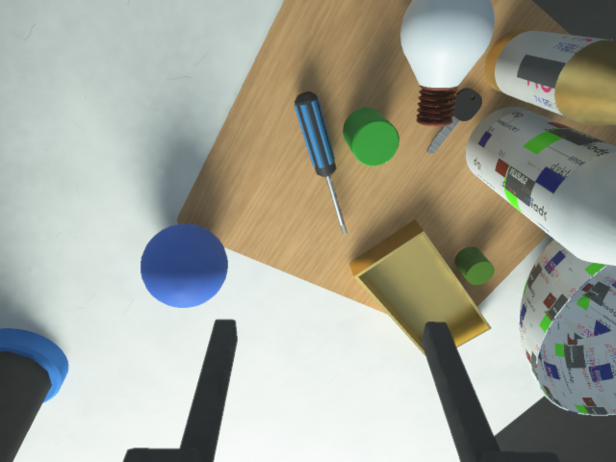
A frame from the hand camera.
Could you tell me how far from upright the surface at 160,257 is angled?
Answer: about 39 degrees
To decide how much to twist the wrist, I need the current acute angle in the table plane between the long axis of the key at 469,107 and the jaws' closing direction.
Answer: about 58 degrees
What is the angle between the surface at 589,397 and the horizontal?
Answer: about 77 degrees
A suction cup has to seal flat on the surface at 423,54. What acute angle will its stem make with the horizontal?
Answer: about 35 degrees
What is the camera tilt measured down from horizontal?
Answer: about 59 degrees
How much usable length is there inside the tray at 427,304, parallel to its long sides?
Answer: about 5.8 inches
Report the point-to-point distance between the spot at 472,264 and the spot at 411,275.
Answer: about 2.2 inches
